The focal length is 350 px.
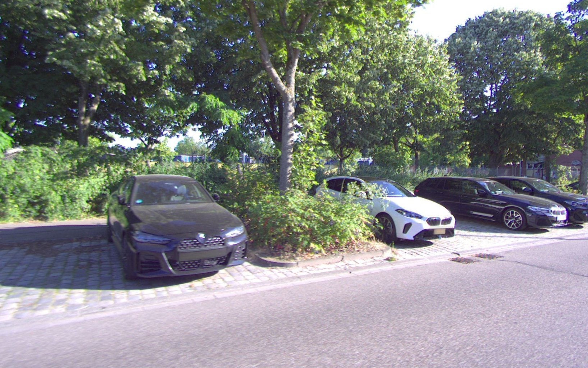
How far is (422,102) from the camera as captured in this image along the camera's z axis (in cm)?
1975

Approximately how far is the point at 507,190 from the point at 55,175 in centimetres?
1469

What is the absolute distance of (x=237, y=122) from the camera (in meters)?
14.2

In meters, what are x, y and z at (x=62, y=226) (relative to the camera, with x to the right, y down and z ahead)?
(-5.74, 1.01, 8.73)

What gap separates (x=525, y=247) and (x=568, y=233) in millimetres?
3255

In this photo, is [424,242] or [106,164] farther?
[106,164]

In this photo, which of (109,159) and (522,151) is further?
(522,151)

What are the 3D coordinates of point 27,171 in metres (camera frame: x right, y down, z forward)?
(-8.06, -0.35, 10.61)

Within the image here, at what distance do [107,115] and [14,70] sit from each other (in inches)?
183

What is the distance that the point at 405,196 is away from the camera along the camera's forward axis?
891 centimetres

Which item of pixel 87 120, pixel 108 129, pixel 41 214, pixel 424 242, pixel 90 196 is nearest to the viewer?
pixel 424 242

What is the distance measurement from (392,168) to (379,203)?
34.7 feet

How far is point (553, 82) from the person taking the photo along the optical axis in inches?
533

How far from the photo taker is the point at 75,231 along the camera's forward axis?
8.19 meters

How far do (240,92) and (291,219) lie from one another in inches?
356

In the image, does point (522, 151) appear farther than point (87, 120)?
Yes

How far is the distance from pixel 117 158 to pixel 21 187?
111 inches

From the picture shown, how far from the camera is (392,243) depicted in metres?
8.25

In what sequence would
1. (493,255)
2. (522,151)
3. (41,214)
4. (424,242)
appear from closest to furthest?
1. (493,255)
2. (424,242)
3. (41,214)
4. (522,151)

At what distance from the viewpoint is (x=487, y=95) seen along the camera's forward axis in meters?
24.1

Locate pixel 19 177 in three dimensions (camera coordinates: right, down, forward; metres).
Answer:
(-7.98, -0.19, 10.20)

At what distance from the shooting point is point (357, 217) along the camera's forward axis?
24.2 ft

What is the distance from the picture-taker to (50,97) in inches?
565
